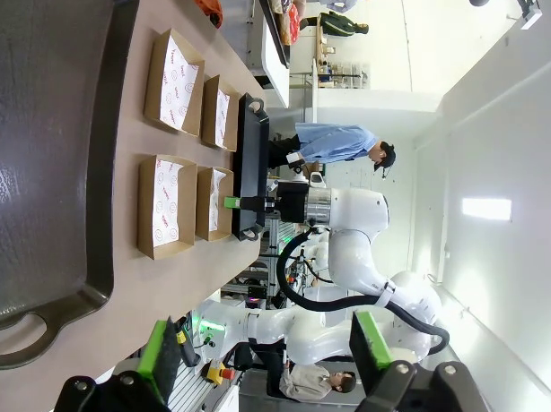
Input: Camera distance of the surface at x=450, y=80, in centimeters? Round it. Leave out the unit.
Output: 400
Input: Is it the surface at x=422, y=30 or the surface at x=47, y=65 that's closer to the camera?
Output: surface at x=47, y=65
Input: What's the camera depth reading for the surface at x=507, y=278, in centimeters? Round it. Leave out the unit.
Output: 234
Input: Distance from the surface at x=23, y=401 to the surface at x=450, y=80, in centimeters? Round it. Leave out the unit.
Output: 511
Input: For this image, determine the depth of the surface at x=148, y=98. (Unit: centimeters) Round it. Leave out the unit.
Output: 42
